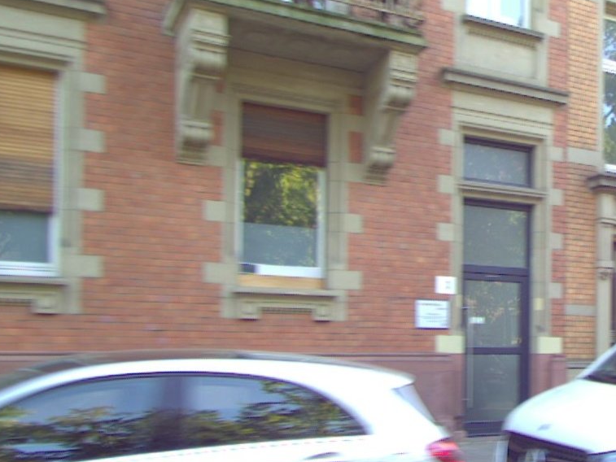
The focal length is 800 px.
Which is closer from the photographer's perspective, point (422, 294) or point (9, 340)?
point (9, 340)

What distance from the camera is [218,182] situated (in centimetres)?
967

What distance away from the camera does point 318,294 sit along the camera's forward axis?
32.2 ft

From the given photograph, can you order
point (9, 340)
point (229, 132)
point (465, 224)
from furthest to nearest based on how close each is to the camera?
point (465, 224) → point (229, 132) → point (9, 340)

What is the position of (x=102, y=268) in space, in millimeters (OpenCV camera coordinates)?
(-2127, 411, 9206)

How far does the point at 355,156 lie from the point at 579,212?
11.4ft

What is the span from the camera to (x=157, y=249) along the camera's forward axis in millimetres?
9378

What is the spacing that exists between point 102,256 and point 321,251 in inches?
98.0

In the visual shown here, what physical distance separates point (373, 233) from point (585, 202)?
3.38 m

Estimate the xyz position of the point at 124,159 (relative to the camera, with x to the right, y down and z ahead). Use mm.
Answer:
(-1904, -712, 9403)

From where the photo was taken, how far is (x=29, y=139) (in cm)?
936

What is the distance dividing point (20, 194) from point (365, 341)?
13.2ft

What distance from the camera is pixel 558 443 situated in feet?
16.1

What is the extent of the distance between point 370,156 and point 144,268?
2925 mm

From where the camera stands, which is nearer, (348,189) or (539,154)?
(348,189)

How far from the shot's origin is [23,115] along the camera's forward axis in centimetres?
937

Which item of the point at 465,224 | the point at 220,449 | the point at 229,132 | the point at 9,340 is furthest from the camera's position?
the point at 465,224

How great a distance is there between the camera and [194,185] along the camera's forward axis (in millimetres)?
9600

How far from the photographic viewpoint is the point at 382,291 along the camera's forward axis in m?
10.1

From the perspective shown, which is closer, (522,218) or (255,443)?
(255,443)

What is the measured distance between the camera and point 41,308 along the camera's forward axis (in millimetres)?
8966

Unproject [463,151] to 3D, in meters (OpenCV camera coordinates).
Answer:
(2.13, -1.07, 11.05)

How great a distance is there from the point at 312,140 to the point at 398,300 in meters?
2.18
